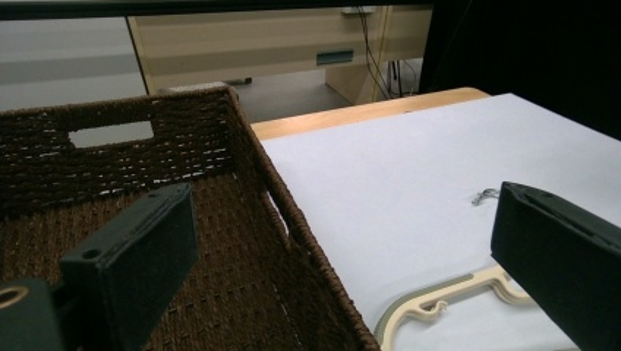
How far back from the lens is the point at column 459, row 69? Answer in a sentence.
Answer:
The camera sees the point at column 459, row 69 at a depth of 1.360 m.
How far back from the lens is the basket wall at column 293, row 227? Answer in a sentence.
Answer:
The camera sees the basket wall at column 293, row 227 at a depth of 0.202 m.
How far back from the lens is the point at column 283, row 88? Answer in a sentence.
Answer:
The camera sees the point at column 283, row 88 at a depth of 2.188 m.
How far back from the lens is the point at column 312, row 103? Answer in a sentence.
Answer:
The camera sees the point at column 312, row 103 at a depth of 2.017 m.
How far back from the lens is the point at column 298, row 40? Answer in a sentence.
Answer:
The camera sees the point at column 298, row 40 at a depth of 1.503 m.
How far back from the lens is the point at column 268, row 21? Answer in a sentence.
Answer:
The camera sees the point at column 268, row 21 at a depth of 1.404 m.
